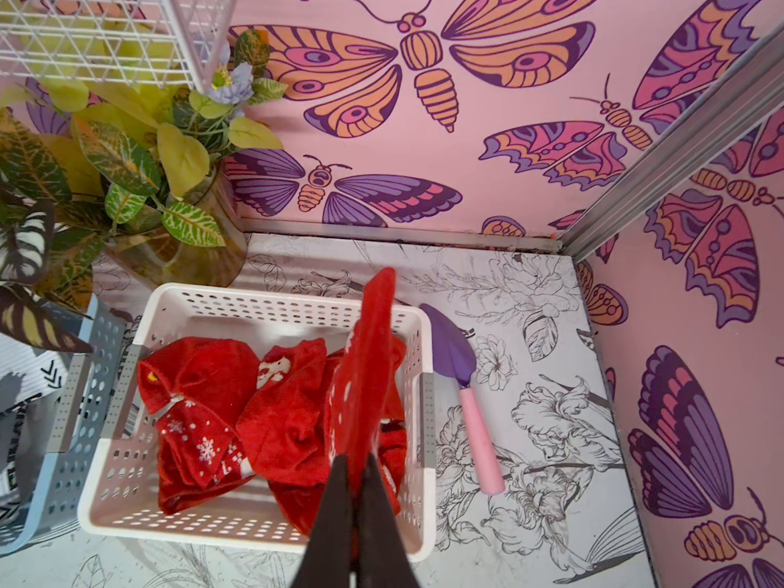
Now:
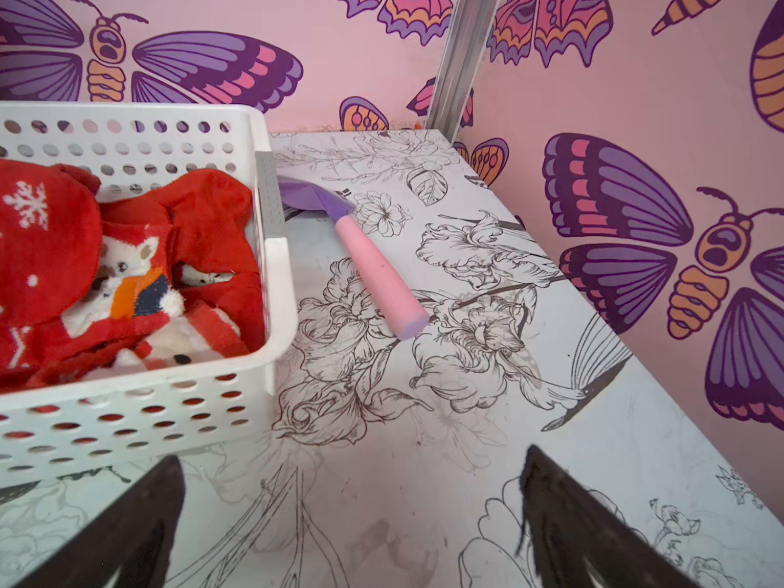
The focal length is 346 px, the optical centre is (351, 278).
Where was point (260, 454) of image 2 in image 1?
hidden
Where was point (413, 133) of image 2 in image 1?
[545, 259]
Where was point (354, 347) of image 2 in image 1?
[452, 485]
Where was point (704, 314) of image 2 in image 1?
[711, 555]
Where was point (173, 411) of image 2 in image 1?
hidden
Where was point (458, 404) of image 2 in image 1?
[506, 547]
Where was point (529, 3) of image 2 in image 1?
[698, 222]
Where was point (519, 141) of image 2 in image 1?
[638, 321]
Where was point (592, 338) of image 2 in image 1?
[619, 527]
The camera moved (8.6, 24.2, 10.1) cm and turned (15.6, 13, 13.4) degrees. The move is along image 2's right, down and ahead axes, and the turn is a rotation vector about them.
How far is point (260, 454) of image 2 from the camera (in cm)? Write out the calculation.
In image 1: hidden, so can't triangulate
Depth: about 18.2 cm
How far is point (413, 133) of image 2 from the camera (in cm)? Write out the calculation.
In image 1: (545, 259)
Lens distortion: small, but non-square pixels can throw off triangulation
Depth: about 44.7 cm
